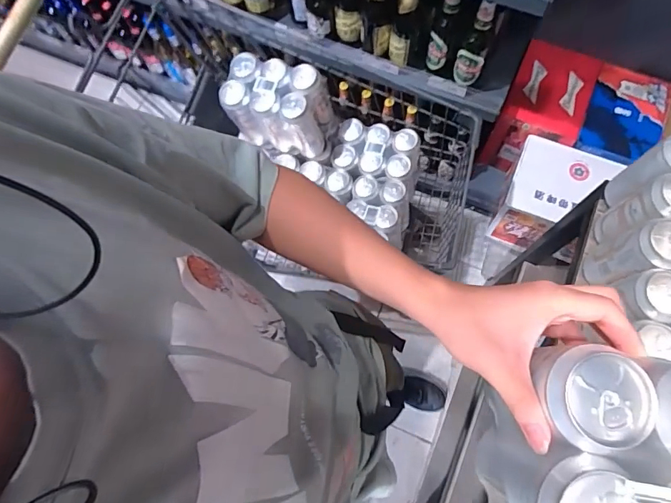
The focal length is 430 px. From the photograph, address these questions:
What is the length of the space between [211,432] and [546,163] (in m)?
1.290

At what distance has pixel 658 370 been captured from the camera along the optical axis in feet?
0.826

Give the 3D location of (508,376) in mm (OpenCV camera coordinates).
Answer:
(112, 81, 271)

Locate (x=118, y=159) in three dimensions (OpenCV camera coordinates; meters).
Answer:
(-0.131, -0.056, 0.280)

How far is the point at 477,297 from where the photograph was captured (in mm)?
296

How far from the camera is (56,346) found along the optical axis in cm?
19.2

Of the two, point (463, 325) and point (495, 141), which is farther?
point (495, 141)

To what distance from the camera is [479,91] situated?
1114 mm

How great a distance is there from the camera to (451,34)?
3.266ft

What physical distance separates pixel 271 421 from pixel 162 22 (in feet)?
4.818

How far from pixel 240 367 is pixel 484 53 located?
996 mm

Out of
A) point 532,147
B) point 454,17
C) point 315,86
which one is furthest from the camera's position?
point 532,147

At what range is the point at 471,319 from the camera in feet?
0.958

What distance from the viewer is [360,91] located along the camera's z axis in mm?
1286

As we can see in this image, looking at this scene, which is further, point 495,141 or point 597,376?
point 495,141

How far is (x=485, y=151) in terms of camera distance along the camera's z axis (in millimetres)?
1488

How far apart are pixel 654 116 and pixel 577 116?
9.56 inches

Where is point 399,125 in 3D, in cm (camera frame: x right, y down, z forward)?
(15.6, -30.4, 103.4)

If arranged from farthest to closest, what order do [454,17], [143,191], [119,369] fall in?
[454,17] > [143,191] > [119,369]

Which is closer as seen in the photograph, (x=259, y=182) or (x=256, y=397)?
(x=256, y=397)

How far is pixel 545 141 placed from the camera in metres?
1.269

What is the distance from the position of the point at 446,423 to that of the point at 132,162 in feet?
4.160

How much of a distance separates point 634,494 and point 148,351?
273mm
